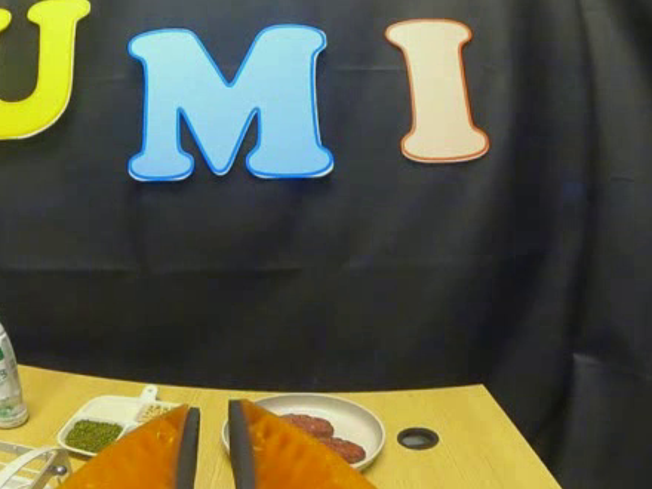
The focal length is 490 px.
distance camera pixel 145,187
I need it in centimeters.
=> It's roughly 74.6 centimeters from the lens.
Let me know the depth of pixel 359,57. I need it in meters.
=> Maybe 0.773 meters.
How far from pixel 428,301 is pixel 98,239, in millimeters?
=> roughly 585 millimeters
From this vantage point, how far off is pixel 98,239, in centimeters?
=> 74.5 centimeters.
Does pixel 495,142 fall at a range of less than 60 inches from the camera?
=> yes
